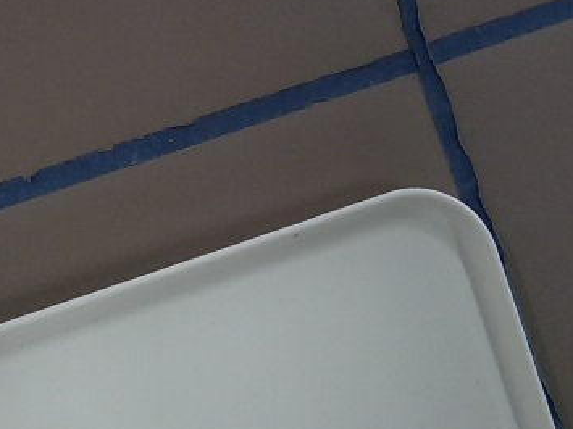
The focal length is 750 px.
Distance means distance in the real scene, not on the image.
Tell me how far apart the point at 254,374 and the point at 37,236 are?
100 mm

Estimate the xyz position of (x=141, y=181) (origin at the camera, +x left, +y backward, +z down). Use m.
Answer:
(0.057, -0.294, -0.013)

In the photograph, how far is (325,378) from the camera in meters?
0.298

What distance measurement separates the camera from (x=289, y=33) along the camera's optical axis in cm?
30.6

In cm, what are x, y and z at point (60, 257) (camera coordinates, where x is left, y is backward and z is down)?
(8.8, -28.7, 1.7)

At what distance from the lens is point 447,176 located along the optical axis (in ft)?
1.026

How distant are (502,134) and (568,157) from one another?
30 millimetres

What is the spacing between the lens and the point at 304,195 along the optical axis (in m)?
0.303

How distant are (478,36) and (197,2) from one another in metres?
0.117

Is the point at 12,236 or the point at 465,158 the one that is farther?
the point at 465,158

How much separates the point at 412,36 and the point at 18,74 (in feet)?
0.520

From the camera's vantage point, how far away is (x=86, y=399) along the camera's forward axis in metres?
0.285

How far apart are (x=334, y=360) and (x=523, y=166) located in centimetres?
11.3

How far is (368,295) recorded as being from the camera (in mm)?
302

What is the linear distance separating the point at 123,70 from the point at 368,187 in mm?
109

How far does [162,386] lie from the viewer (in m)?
0.289

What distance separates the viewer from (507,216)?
31.6 cm

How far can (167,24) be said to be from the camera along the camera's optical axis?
0.299 meters

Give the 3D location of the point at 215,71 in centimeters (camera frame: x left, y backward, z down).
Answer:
(2.8, -30.1, -5.7)

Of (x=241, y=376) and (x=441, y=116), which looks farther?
(x=441, y=116)
